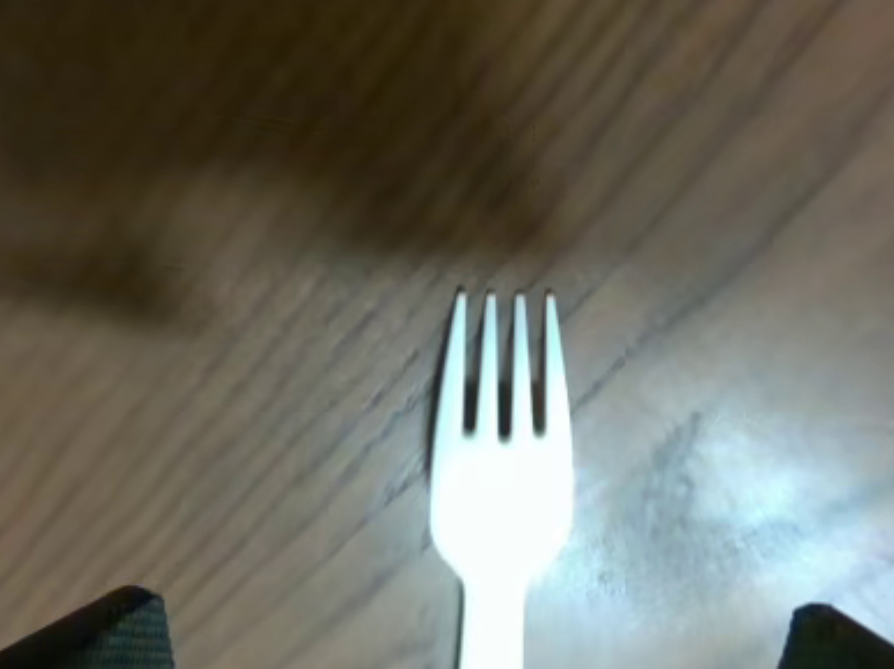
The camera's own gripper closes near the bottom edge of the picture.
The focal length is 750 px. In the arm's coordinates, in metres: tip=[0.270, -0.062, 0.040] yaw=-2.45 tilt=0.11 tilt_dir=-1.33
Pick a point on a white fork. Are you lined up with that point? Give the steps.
White fork: at (501, 475)
Going straight down, the gripper lands at: (458, 480)
Offset right in the image ≈ 0.008 m
Offset up in the image ≈ 0.001 m
Image right, in the arm's axes = (cos(yaw), sin(yaw)) = (cos(-2.45), sin(-2.45)) = (-0.770, -0.638)
Image up, in the arm's axes = (-sin(yaw), cos(yaw)) = (0.638, -0.770)
Move = offset right · image right + offset up · image up = 0.008 · (-0.770, -0.638) + 0.001 · (0.638, -0.770) = (-0.006, -0.006) m
New position = tip + move = (0.270, -0.062) + (-0.006, -0.006) = (0.264, -0.068) m
Length of the move = √((-0.006)² + (-0.006)²) = 0.008 m
Lined up (within 0.02 m)? 0.008 < 0.02, so yes
